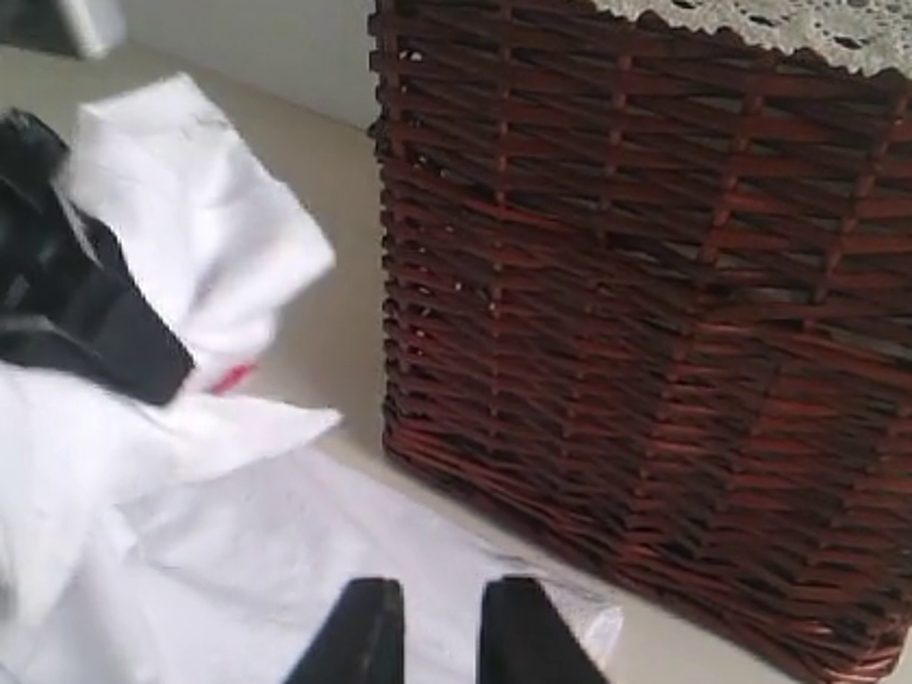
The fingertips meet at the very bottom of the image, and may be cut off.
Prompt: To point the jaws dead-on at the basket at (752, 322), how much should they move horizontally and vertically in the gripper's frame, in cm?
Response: 11.3 cm to the right / 4.8 cm down

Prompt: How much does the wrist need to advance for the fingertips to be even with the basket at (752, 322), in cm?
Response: 26.0 cm

